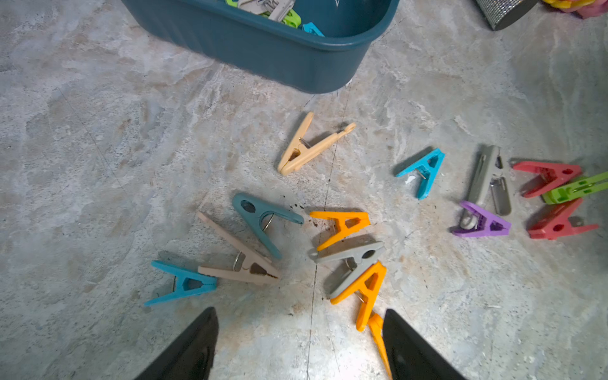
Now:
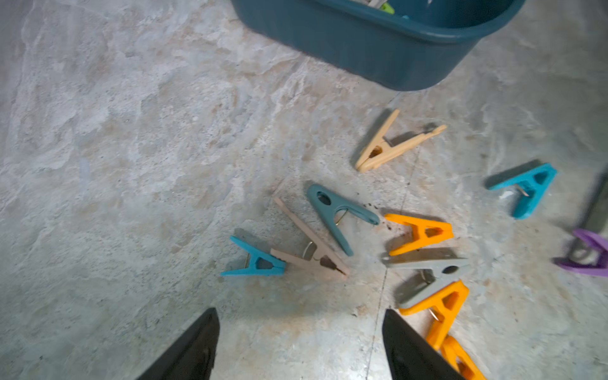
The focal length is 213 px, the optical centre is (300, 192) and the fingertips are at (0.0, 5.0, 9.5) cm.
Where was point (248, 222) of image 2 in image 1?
[172, 242]
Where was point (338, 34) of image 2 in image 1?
[242, 43]
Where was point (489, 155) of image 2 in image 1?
[394, 146]
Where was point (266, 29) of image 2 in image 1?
[171, 37]
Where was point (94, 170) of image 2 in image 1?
out of view
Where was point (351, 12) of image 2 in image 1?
[252, 24]
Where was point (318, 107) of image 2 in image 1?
[237, 114]
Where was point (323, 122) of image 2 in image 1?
[243, 129]
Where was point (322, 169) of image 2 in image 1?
[246, 177]
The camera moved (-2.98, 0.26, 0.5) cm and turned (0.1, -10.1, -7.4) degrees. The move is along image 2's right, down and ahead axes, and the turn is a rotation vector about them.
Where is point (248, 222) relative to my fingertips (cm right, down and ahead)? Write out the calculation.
Match in image 1: (172, 242)
Lens distortion: small
Without the rotation = (172, 242) rotated by (-0.1, 10.1, 7.4) degrees = (214, 225)
Disparity in x = 214 − 248 = -34 px
Pixels from centre = 214 − 300 = -86 px
Depth = (focal length × move right − pixels from centre × move ahead) / disparity = (213 × (-2.98) − (-86) × 0.5) / (-34) = (-634.74 − (-43)) / (-34) = -591.74 / (-34) = 17.4 cm
Right of the camera ≈ -4.2 cm
Down from the camera ≈ 2.2 cm
Offset = (right, down, depth) − fingertips = (-4.2, 2.2, 17.4) − (0.0, 5.0, 9.5) = (-4.2, -2.8, 7.9) cm
Between the fingers? no
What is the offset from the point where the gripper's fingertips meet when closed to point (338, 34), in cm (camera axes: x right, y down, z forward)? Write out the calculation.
Match in image 1: (242, 43)
Lens distortion: small
Without the rotation = (242, 43) rotated by (-0.1, 10.1, 7.4) degrees = (300, 43)
Disparity in x = 300 − 338 = -38 px
Pixels from centre = 300 − 300 = 0 px
Depth = (focal length × move right − pixels from centre × move ahead) / disparity = (213 × (-2.98) − 0 × 0.5) / (-38) = (-634.74 − 0) / (-38) = -634.74 / (-38) = 16.7 cm
Right of the camera ≈ 3.0 cm
Down from the camera ≈ -11.7 cm
Offset = (right, down, depth) − fingertips = (3.0, -11.7, 16.7) − (0.0, 5.0, 9.5) = (3.0, -16.7, 7.2) cm
Between the fingers? no
